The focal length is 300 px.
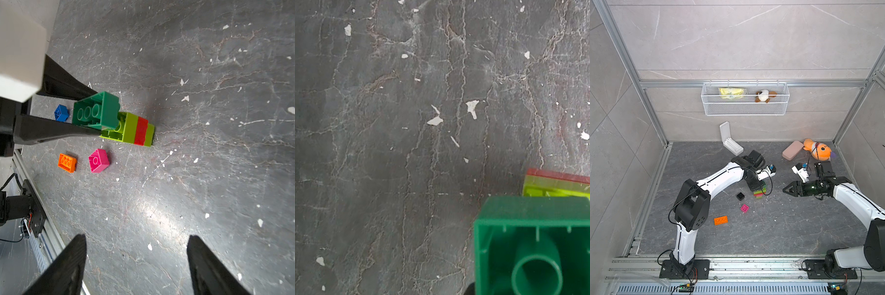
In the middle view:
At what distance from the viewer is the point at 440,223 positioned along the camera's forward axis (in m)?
0.20

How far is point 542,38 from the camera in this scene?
173 millimetres

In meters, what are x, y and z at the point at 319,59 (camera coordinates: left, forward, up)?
(0.072, 0.219, 0.052)

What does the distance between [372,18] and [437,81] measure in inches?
2.16

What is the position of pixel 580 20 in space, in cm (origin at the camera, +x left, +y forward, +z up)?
(-8.2, 16.5, 7.3)

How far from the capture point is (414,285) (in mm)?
209

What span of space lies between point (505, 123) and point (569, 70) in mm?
50

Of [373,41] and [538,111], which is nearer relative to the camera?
[538,111]

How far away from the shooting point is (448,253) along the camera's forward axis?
0.20 metres

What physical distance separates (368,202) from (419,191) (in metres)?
0.03

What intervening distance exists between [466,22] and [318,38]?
0.307 ft

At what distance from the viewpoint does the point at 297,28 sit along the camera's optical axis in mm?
222

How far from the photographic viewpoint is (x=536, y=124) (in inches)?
6.99

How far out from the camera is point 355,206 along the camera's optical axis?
0.716ft

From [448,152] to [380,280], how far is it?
0.09 m

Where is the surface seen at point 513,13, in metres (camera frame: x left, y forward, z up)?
(-0.043, 0.178, 0.077)

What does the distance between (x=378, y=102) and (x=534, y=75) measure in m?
0.10

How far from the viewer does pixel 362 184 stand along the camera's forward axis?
21.6cm

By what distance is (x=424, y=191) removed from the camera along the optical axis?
0.667 ft

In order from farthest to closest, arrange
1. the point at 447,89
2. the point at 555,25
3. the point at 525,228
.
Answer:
the point at 447,89
the point at 555,25
the point at 525,228

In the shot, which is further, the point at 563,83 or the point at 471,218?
the point at 471,218

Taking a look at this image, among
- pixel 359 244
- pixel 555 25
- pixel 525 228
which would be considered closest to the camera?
pixel 525 228
